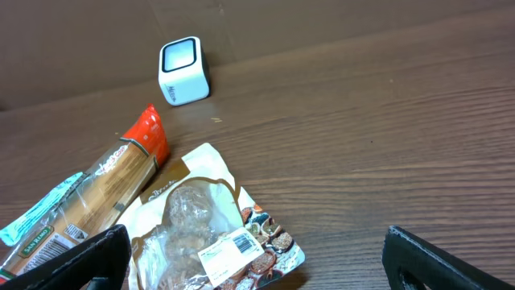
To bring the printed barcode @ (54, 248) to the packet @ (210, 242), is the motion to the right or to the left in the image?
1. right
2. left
1
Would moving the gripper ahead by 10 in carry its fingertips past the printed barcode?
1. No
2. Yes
2
